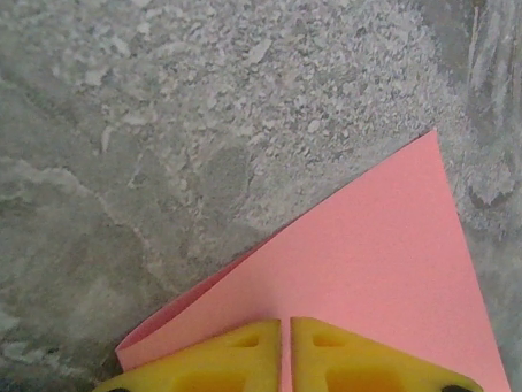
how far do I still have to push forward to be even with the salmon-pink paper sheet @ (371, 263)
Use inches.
roughly 1.0 inches

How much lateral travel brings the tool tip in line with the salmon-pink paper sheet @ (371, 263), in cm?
2.2 centimetres to the right

